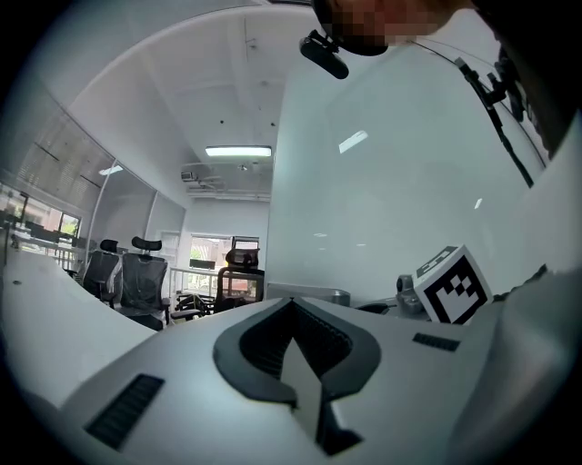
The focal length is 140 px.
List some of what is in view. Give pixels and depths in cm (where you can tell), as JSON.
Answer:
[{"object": "ceiling light panel", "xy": [238, 152], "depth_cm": 217.5}, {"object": "glass door", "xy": [382, 201]}]

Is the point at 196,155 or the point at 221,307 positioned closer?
the point at 221,307

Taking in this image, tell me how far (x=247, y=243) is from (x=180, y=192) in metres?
2.48

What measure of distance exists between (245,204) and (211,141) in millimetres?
2012

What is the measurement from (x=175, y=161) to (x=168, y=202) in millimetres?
1104

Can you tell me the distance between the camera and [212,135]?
260.6 cm

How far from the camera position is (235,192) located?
383.6 cm

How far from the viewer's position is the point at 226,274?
1.13 metres

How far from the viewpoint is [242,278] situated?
1.10 meters

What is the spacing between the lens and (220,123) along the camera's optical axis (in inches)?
91.11

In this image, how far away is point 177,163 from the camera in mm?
2811

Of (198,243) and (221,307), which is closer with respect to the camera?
(221,307)

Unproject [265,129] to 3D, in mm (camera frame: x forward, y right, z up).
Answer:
(2536, -594, 2223)

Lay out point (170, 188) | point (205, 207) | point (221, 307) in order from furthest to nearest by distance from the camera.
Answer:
point (205, 207) > point (170, 188) > point (221, 307)

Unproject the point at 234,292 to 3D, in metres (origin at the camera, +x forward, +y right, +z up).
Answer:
(1.072, -0.502, -0.527)

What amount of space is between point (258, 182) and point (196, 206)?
215.0 cm

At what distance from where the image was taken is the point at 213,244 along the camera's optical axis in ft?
12.55

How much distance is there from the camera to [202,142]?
107.78 inches
